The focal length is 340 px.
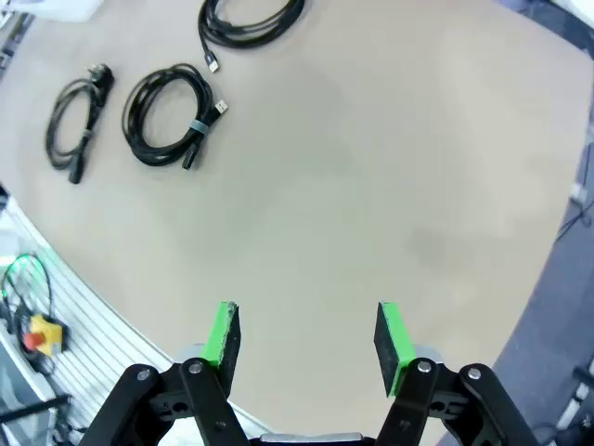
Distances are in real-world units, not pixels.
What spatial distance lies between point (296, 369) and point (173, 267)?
19.0 cm

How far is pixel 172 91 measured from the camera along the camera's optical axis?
409 mm

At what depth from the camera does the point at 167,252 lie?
1.287 feet

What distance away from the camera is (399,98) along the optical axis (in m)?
0.34

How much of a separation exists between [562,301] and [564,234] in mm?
266

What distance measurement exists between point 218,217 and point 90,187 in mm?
236

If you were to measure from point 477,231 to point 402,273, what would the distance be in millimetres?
90

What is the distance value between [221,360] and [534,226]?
13.25 inches

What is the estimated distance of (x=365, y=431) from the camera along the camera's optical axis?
31.9cm

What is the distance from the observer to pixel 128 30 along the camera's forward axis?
448 mm

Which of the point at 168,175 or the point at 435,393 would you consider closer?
the point at 435,393

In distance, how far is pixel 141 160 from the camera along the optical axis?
1.308ft

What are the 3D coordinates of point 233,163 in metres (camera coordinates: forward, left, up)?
(0.378, 0.075, 0.078)

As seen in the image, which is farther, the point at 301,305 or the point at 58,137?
the point at 58,137

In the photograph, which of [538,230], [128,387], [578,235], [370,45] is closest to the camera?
[128,387]

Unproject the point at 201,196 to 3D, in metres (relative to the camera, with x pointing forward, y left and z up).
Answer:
(0.385, 0.114, 0.040)

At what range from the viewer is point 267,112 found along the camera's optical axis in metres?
0.37

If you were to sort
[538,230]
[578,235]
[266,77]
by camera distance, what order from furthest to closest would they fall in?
[578,235]
[266,77]
[538,230]

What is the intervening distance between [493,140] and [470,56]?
10.7 centimetres

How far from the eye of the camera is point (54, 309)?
638mm

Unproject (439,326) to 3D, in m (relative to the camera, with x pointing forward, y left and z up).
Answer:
(0.311, -0.144, -0.098)

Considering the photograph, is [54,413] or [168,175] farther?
[54,413]

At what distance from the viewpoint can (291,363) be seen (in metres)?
0.34
